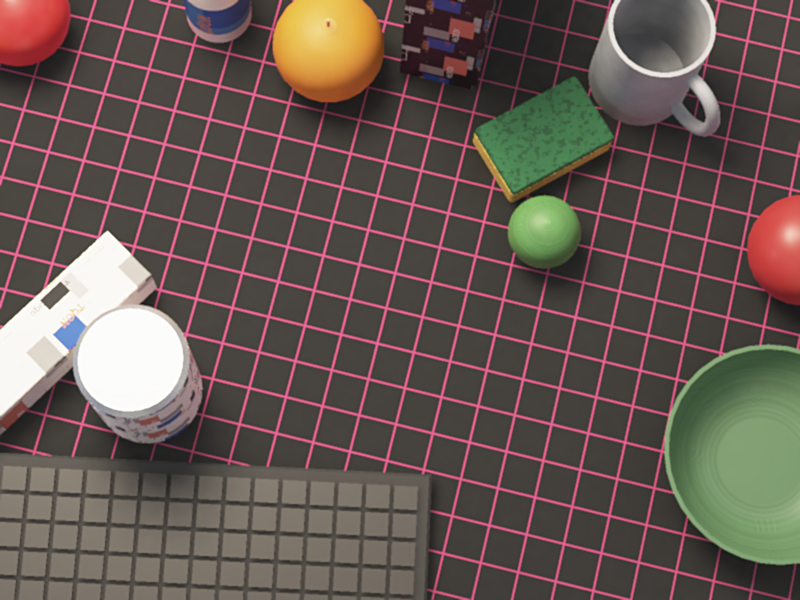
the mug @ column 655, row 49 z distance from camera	125.9 cm.
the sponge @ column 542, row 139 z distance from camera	121.7 cm.
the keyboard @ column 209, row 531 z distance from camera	115.4 cm.
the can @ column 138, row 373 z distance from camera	108.1 cm.
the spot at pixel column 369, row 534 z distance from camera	115.4 cm.
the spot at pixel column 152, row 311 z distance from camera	109.3 cm.
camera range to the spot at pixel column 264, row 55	125.3 cm.
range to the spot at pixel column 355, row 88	120.4 cm.
